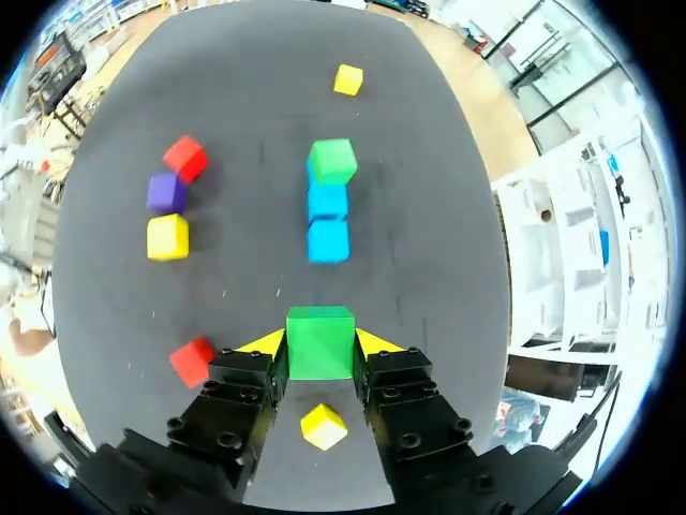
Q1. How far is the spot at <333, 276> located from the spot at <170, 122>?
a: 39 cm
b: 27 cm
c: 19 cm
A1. b

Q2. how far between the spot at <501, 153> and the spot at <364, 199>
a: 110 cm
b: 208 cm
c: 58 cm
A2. b

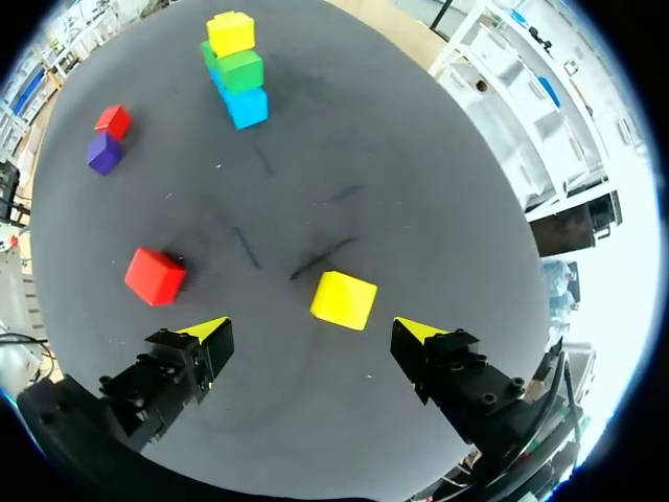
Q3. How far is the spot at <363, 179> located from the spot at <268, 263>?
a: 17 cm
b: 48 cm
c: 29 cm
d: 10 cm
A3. d

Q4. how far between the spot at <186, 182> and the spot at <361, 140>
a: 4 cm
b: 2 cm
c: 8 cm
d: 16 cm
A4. d

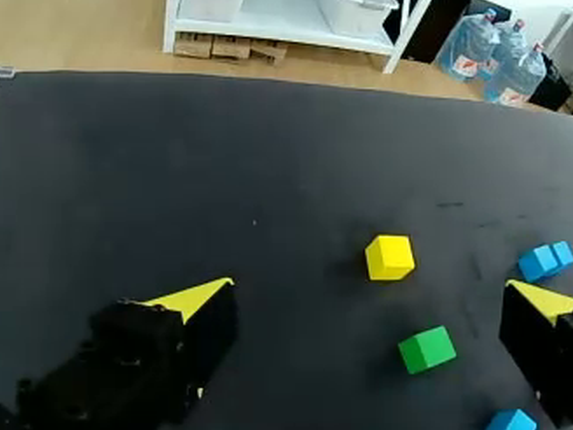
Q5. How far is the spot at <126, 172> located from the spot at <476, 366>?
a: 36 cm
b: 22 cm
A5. a

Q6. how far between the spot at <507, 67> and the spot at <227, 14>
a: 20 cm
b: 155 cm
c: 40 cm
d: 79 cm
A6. b

